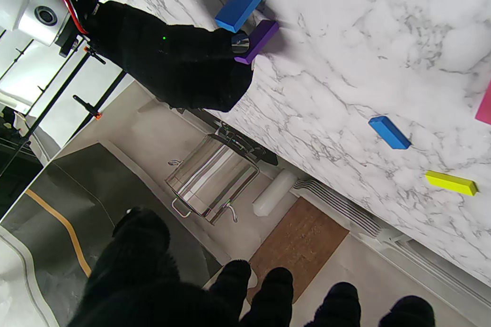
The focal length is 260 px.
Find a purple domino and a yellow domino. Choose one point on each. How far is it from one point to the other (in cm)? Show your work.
Purple domino: pixel (267, 29), depth ~ 22.2 cm
Yellow domino: pixel (445, 181), depth ~ 26.3 cm
Difference across the image ~ 22.7 cm
Depth difference = 26.3 - 22.2 = 4.1 cm
Straight-line distance = sqrt(difference across the image**2 + depth difference**2) = sqrt(22.7**2 + 4.1**2) = 23.1 cm
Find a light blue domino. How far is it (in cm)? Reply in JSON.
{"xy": [380, 123], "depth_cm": 24.8}
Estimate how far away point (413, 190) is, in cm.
35.4
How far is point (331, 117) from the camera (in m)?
0.322
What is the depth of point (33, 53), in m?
3.895
